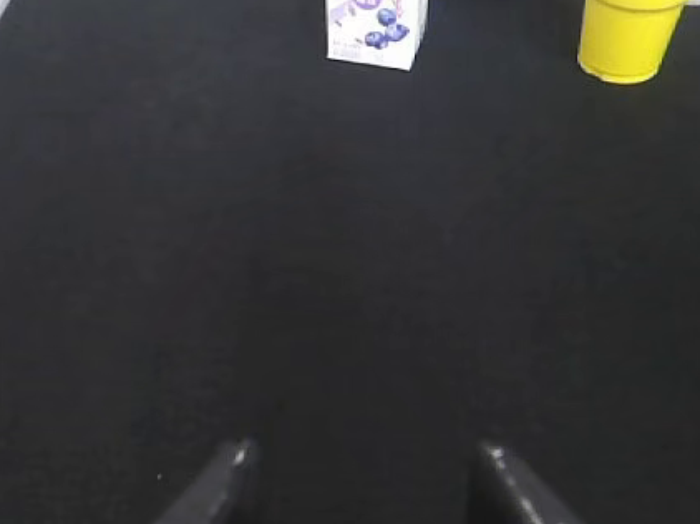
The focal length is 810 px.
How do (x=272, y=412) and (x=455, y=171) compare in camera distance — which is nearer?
(x=272, y=412)

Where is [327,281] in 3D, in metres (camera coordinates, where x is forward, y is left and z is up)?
(0.376, 0.010, -0.009)

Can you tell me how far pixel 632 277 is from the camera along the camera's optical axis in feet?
1.224

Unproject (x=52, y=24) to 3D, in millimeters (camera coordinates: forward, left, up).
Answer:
(536, 193, 154)

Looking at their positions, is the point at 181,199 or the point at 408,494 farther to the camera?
the point at 181,199

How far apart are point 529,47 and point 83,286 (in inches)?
11.86

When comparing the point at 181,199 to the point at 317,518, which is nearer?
the point at 317,518

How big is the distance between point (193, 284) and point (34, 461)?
0.104 meters

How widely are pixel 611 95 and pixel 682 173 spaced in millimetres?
72

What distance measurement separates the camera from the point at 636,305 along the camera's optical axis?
1.186 feet

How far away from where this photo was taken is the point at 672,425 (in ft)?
1.049

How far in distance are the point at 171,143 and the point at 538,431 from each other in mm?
252

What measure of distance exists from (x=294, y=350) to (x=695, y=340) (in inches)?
6.71

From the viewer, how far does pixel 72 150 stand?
447 millimetres

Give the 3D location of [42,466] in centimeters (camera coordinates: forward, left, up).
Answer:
(31.3, 11.8, -7.9)

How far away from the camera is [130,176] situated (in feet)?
1.411

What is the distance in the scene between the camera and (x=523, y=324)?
35.6cm

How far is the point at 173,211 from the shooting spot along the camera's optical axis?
0.411m

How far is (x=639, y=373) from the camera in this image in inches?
13.25

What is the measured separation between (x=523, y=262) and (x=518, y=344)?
0.158ft

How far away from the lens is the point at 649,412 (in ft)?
1.063
